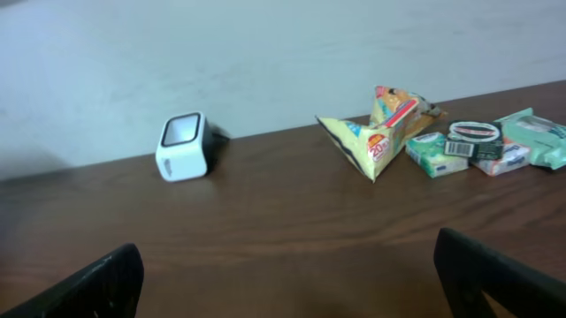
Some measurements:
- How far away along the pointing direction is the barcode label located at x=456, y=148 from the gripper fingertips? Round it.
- 27 cm
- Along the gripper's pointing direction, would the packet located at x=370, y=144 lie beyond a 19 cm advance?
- Yes
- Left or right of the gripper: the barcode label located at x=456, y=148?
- Right
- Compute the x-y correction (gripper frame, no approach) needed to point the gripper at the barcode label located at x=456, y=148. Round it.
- Right: 23 cm, down: 7 cm
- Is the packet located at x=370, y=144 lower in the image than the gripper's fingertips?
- No
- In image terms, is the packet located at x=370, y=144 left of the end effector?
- No
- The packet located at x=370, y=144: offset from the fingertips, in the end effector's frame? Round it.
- Right: 12 cm, down: 8 cm, forward: 30 cm
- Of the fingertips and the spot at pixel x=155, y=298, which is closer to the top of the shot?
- The fingertips
